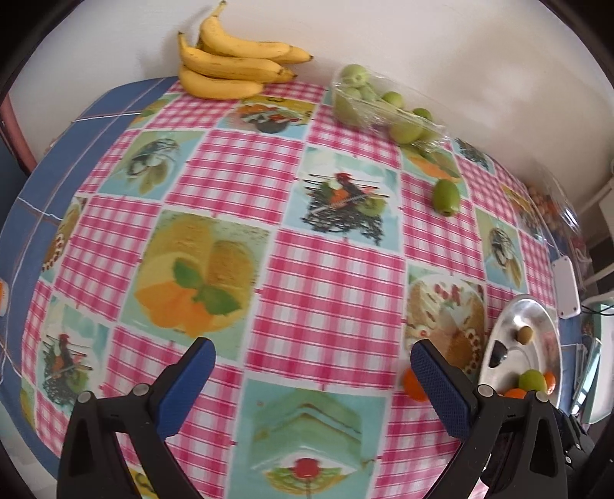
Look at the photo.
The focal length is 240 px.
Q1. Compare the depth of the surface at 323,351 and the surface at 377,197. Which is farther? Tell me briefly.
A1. The surface at 377,197 is more distant.

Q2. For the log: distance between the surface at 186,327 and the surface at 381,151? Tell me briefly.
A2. Looks like 29.9cm.

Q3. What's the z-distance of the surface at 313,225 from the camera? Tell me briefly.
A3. 21.4cm or so.

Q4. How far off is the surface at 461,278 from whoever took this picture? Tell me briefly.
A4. Looks like 22.3cm.

